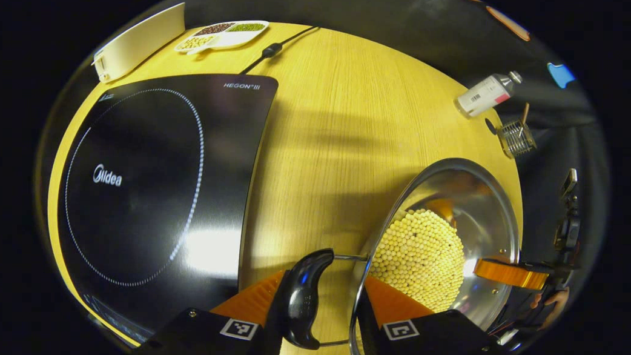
Straight-line distance, the pot at [449, 239] to the table at [334, 130]: twenty centimetres.
The depth gap between the spot at [328, 309] and the farther spot at [439, 252] is three centimetres.
In this image, the depth of the pot at [449, 239] is roughly nineteen centimetres.
Between the table at [334, 130] and the spot at [166, 149], the one lying at greater depth is the table at [334, 130].
The distance from the camera to the spot at [173, 192] is eleven centimetres.
